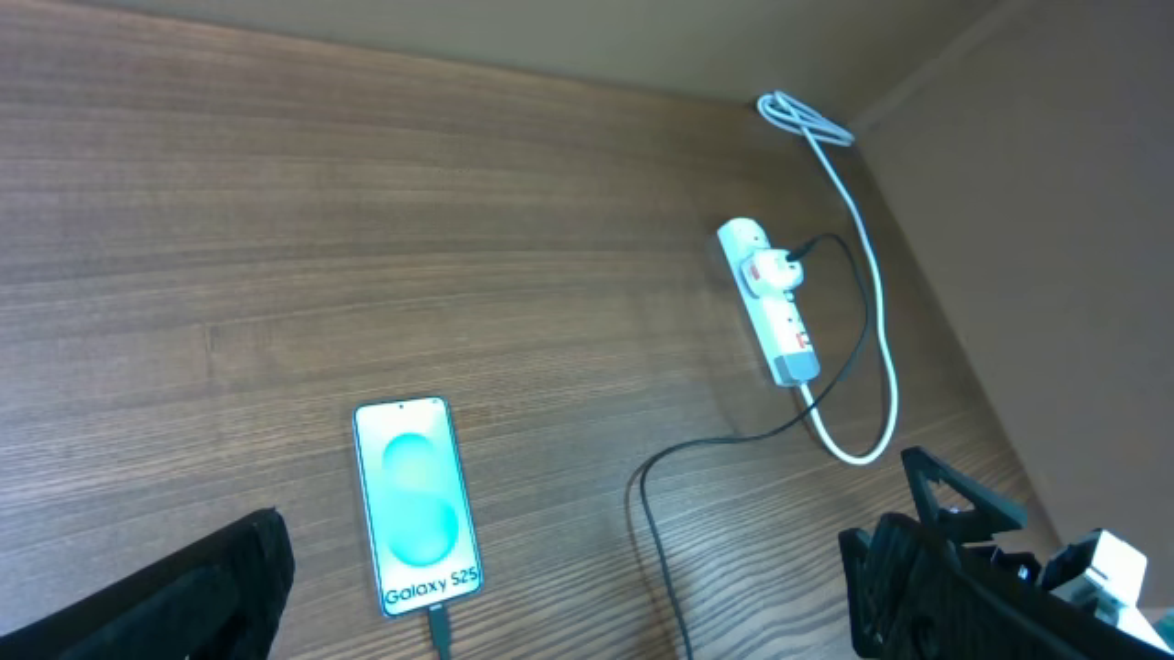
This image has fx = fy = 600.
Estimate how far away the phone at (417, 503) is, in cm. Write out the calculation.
True size ~ 14.2 cm
Opposite edges: (402, 402), (433, 603)
Apparent size = sqrt((433 - 402)**2 + (603 - 402)**2) = 203 px
Depth = focal length * true size / apparent size = 600 * 14.2 / 203 = 42.0 cm
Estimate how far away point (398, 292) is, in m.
0.487
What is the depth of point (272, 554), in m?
0.090
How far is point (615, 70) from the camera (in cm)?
71.7
